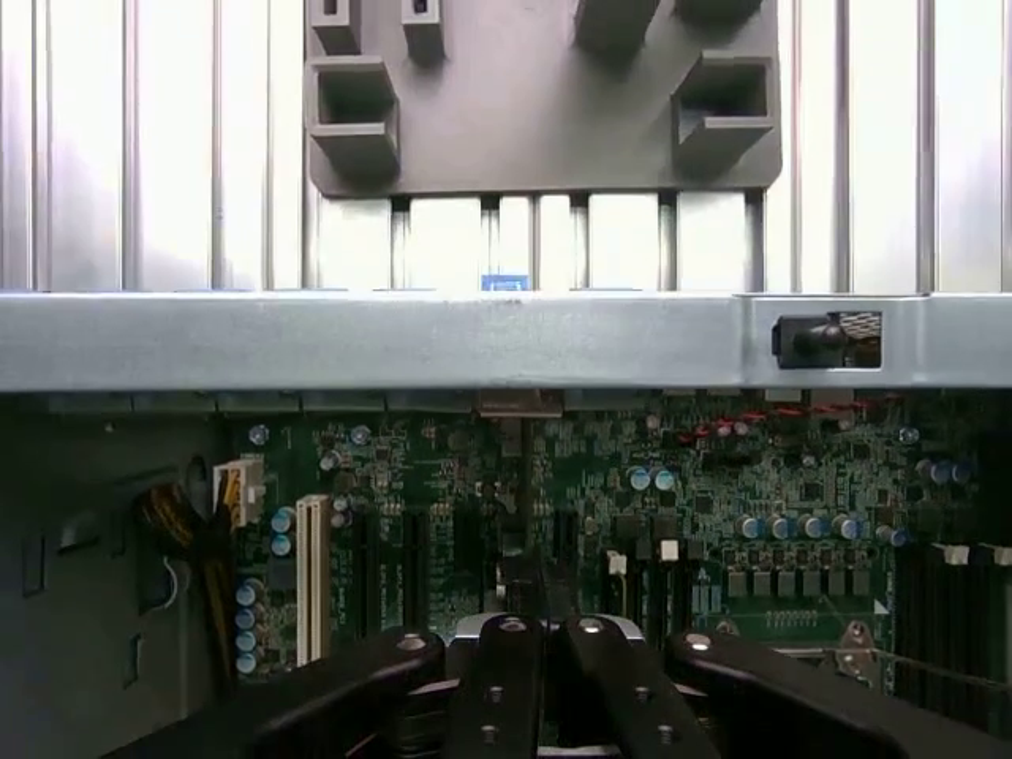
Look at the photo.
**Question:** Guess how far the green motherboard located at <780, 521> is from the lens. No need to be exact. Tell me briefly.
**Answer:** It's about 25 centimeters away.

